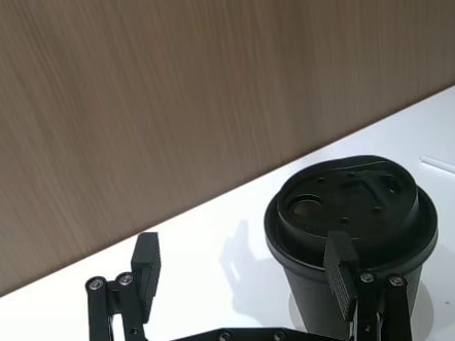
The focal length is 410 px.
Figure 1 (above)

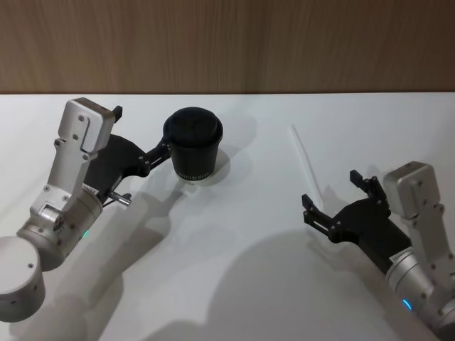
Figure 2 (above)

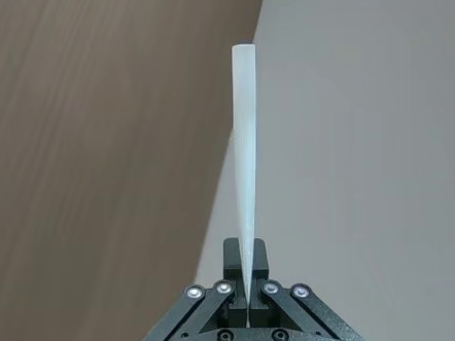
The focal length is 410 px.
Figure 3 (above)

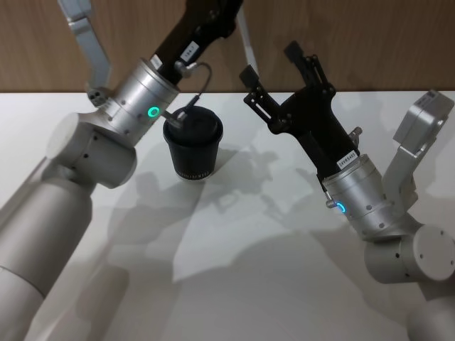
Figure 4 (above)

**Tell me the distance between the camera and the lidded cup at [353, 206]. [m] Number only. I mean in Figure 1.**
0.202

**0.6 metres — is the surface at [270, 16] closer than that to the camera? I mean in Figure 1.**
Yes

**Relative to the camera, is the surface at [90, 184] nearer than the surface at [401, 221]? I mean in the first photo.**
No

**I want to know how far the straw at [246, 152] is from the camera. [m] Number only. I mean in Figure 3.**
0.158

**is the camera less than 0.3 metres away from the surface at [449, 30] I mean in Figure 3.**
No

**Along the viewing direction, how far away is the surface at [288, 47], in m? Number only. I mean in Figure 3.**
0.678

